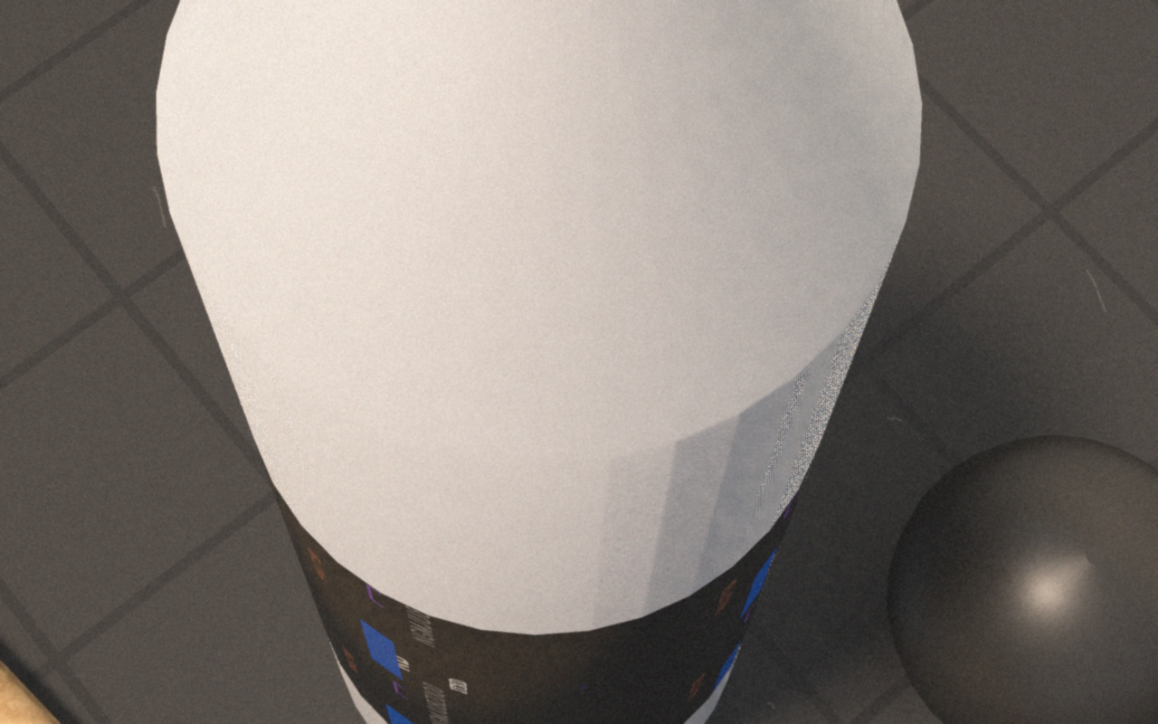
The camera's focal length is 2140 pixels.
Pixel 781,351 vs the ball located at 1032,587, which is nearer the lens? Pixel 781,351.
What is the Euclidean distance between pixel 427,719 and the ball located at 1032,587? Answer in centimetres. 11.6cm.
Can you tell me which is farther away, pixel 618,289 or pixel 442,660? Pixel 442,660.
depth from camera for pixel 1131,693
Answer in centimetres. 40.3cm.
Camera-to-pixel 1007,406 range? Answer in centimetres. 48.2cm.
